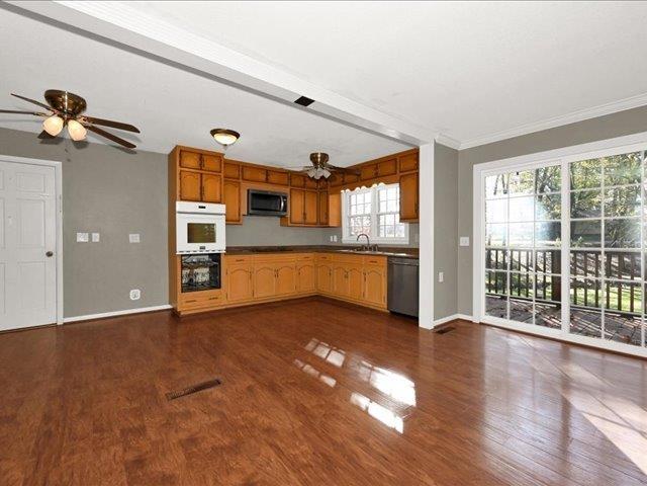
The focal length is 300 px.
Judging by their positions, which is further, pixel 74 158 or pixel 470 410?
pixel 74 158

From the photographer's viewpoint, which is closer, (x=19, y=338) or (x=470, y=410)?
(x=470, y=410)

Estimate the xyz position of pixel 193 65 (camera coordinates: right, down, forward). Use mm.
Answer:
(-937, -1280, 2199)

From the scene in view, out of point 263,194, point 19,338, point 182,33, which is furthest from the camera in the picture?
point 263,194

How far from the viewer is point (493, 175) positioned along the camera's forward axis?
420cm

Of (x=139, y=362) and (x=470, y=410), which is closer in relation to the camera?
(x=470, y=410)

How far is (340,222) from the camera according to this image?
260 inches

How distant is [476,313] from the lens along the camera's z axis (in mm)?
4281

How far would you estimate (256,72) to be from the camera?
236 centimetres

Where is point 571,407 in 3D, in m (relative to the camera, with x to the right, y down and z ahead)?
(1.76, 1.16, 2.16)

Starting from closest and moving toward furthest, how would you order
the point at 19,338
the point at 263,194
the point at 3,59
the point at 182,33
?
the point at 182,33, the point at 3,59, the point at 19,338, the point at 263,194

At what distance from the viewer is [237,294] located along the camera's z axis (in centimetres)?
507

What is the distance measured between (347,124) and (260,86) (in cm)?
145

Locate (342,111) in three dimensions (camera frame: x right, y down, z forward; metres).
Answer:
(0.18, -1.28, 2.98)

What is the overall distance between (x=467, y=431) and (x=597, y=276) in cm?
271

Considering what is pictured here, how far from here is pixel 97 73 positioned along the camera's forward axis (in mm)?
2574

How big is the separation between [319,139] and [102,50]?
258 cm

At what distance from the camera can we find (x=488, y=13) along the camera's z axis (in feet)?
6.11

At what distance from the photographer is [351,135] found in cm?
413

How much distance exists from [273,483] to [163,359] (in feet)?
6.60

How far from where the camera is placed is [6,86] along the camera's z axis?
2.79 m

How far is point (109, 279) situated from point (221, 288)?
160cm

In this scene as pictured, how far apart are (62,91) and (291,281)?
13.2ft
